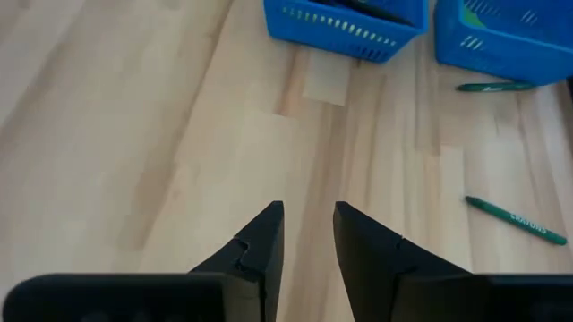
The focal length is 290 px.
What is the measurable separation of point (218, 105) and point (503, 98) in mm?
297

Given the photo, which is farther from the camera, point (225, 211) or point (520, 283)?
point (225, 211)

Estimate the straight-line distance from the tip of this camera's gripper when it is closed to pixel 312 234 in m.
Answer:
0.125

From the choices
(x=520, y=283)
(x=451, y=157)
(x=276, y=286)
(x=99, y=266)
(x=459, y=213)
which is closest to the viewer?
(x=520, y=283)

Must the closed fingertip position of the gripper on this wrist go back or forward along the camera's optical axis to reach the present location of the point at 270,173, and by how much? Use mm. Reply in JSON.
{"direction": "forward", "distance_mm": 134}

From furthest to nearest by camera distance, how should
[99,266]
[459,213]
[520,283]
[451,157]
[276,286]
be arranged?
[451,157] → [459,213] → [99,266] → [276,286] → [520,283]

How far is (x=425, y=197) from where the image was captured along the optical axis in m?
0.252

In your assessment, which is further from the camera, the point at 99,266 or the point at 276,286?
the point at 99,266

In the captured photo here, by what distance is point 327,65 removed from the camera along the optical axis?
0.295 m

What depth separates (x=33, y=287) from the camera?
0.115 ft

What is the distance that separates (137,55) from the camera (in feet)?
0.891

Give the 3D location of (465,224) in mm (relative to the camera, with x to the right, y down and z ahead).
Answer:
(156, 53, 247)

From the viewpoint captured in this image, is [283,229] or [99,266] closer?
[283,229]

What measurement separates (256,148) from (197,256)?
0.098 metres

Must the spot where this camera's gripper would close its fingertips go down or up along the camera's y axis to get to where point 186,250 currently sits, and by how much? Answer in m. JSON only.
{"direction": "down", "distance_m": 0.046}

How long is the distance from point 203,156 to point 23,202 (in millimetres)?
132

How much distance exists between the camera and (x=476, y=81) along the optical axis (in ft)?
1.021

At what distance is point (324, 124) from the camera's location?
0.267m

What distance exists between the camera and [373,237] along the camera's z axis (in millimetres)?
76

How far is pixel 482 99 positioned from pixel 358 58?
137 mm

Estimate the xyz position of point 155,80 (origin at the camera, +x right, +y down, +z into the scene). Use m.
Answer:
(-0.117, -0.075, 0.264)

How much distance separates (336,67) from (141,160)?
0.202 m

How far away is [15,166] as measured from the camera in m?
0.220

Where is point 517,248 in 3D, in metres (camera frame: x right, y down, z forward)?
(0.198, 0.073, 0.244)

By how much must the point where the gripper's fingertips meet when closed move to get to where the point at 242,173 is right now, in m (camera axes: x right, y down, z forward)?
(-0.045, -0.009, 0.131)

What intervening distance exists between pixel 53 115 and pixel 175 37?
0.128 metres

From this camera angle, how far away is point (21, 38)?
0.263 metres
